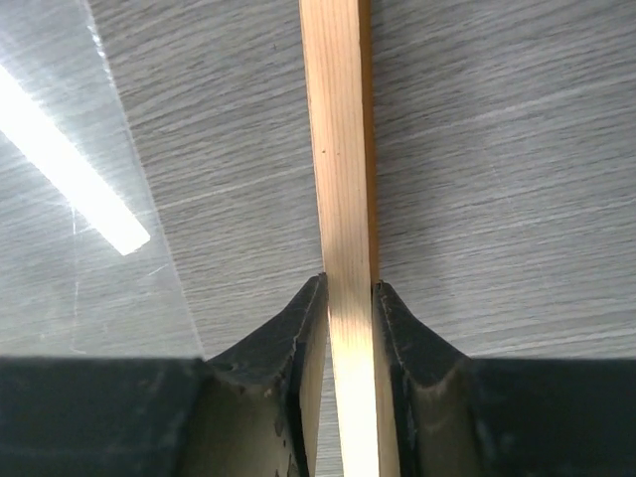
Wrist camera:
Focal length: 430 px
Work out how far point (576, 177) is from the camera's viewpoint. (in cm) Answer in JSON. -> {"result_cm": 13.0}
Work out how far point (97, 161) is from the camera's viewpoint. (in cm) Answer in JSON. -> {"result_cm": 17.6}
Work out how far point (559, 272) is from the camera's viewpoint. (in cm) Answer in JSON. -> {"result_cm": 14.5}
Work out how far point (570, 18) is from the camera's viewpoint. (in cm) Answer in JSON. -> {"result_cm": 11.3}
Work out how far point (314, 120) is from the camera's viewpoint. (in cm) Answer in JSON. -> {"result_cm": 12.8}
Work out how far point (315, 21) is from the camera's viewpoint. (in cm) Answer in JSON. -> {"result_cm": 12.1}
For the log: distance between point (559, 272) and point (576, 177), in cm? Answer in JSON. -> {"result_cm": 3.5}
How far are point (315, 21) and point (314, 120) from each other, in cm? Answer in JSON. -> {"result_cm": 2.7}
